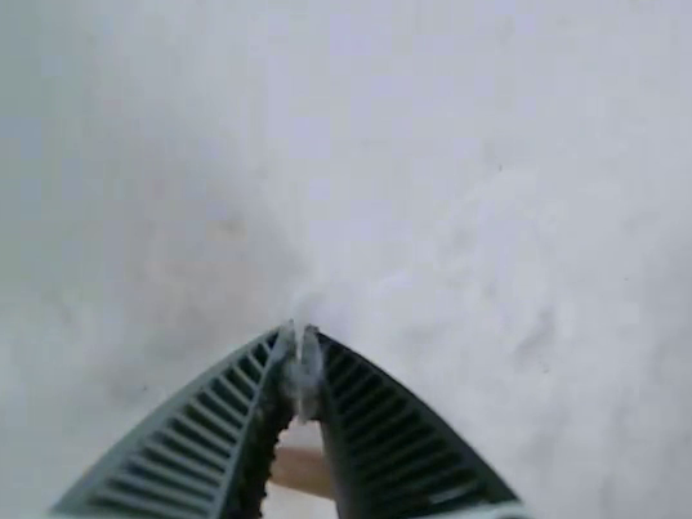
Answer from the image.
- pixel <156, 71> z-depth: 13.4cm.
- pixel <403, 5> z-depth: 13.9cm.
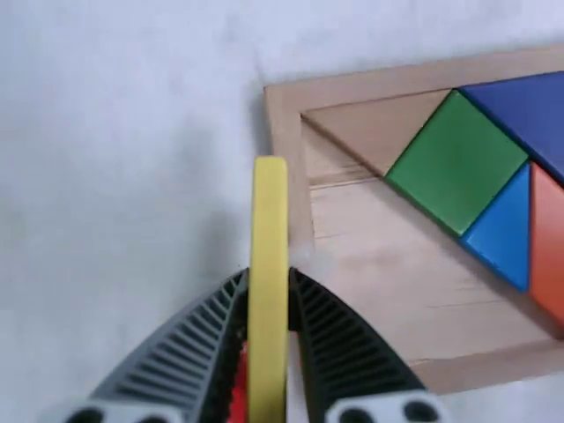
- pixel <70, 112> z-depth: 13.2cm.
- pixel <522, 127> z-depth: 13.1cm.
